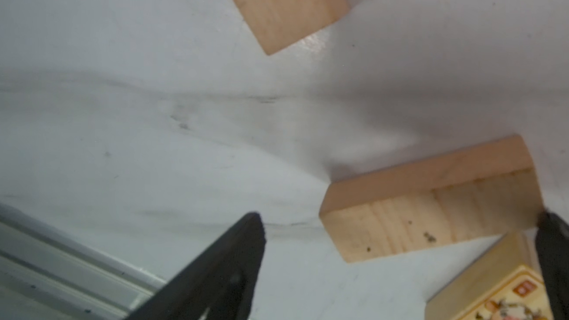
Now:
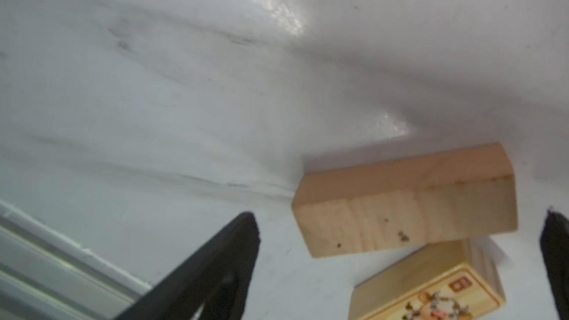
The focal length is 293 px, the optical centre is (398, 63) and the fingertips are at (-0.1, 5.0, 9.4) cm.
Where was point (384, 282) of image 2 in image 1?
[451, 294]
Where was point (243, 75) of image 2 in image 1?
[277, 128]
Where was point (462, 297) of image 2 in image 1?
[531, 301]
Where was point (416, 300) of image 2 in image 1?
[484, 309]
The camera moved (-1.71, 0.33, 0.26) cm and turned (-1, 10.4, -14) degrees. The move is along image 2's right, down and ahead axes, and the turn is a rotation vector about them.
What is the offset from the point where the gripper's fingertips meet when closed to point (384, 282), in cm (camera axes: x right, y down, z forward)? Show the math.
Match in image 1: (451, 294)
Lens distortion: small
Corrected for the turn = (451, 294) rotated by (1, -10.4, 14) degrees = (342, 286)
Disparity in x = 342 - 384 = -42 px
Pixels from centre = 342 - 398 = -56 px
Depth = (focal length * move right - pixels from centre * move ahead) / disparity = (293 * (-1.71) - (-56) * 0.26) / (-42) = (-501.03 - (-14.56)) / (-42) = -486.47 / (-42) = 11.6 cm
Right of the camera ≈ -0.6 cm
Down from the camera ≈ 8.2 cm
From the fingertips = (right, down, depth) - fingertips = (-0.6, 8.2, 11.6) - (-0.1, 5.0, 9.4) = (-0.5, 3.2, 2.2) cm
Between the fingers? no
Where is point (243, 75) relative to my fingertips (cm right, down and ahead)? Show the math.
Match in image 1: (277, 128)
Lens distortion: small
Corrected for the turn = (277, 128) rotated by (1, -10.4, 14) degrees = (196, 88)
Disparity in x = 196 - 243 = -47 px
Pixels from centre = 196 - 398 = -202 px
Depth = (focal length * move right - pixels from centre * move ahead) / disparity = (293 * (-1.71) - (-202) * 0.26) / (-47) = (-501.03 - (-52.52)) / (-47) = -448.51 / (-47) = 9.5 cm
Right of the camera = (x - centre x) * depth / focal length = (243 - 398) * 9.5 / 293 = -5.0 cm
Down from the camera = (y - centre y) * depth / focal length = (75 - 63) * 9.5 / 293 = 0.4 cm
From the fingertips = (right, down, depth) - fingertips = (-5.0, 0.4, 9.5) - (-0.1, 5.0, 9.4) = (-4.9, -4.6, 0.1) cm
Between the fingers? no
